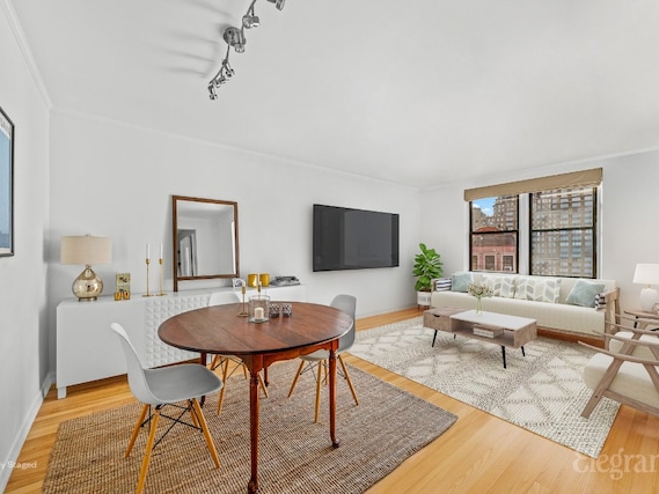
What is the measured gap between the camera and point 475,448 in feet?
6.53

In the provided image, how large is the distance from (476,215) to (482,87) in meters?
3.73

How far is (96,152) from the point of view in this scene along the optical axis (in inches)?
120

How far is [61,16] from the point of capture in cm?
173

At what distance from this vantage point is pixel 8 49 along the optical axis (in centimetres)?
173

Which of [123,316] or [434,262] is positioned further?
[434,262]

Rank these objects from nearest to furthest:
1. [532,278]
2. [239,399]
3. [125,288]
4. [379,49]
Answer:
[379,49], [239,399], [125,288], [532,278]

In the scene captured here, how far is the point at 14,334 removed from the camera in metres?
1.82

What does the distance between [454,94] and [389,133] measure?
3.16ft

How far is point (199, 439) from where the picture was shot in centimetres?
200

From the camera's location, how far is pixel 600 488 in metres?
1.68

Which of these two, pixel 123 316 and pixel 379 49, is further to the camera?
pixel 123 316

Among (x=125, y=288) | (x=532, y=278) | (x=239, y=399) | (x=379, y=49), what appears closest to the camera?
(x=379, y=49)

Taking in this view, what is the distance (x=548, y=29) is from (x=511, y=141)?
209 cm

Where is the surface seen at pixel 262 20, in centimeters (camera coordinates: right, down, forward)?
(-39, -131, 181)

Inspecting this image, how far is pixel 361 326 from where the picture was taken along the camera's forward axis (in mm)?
4843

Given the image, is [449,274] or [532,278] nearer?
[532,278]

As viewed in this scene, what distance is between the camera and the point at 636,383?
85.1 inches

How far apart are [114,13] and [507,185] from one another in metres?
5.54

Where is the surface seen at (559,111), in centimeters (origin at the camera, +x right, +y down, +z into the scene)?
(217, -128, 305)

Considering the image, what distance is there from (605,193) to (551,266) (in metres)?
1.25

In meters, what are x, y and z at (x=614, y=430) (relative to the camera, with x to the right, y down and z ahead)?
(1.91, 1.24, 2.19)

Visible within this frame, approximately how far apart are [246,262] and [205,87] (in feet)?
6.95
